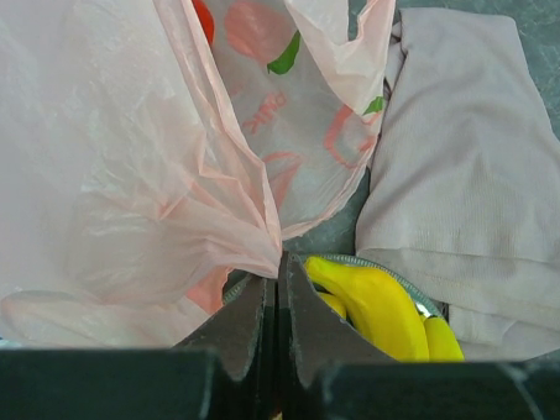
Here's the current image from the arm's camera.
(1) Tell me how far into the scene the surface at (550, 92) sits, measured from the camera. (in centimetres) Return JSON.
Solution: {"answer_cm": 46.0}
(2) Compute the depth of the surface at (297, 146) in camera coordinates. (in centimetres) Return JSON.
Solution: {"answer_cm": 37.6}
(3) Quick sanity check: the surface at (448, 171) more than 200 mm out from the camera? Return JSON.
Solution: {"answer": true}
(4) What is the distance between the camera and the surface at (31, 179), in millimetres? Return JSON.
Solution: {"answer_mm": 167}
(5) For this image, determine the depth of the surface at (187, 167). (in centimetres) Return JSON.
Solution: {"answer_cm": 15.7}
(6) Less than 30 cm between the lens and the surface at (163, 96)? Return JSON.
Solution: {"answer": true}
